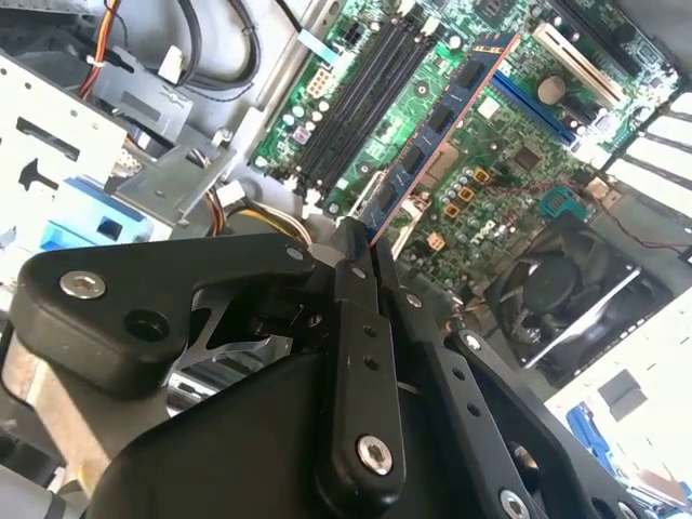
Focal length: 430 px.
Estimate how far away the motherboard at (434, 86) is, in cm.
34.3
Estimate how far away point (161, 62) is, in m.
0.327
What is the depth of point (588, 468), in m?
0.083
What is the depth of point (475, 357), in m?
0.106
